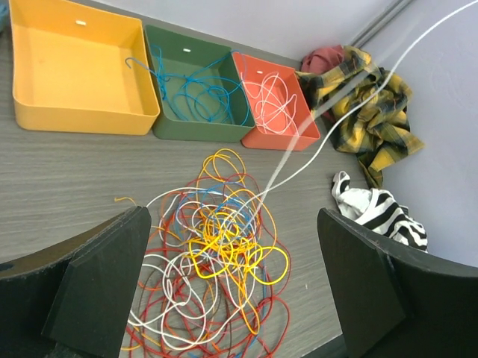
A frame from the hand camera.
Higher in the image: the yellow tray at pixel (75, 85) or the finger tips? The yellow tray at pixel (75, 85)
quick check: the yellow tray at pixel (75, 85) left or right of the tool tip Left
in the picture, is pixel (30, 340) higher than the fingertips No
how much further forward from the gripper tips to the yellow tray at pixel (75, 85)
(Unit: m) Roughly 0.326 m
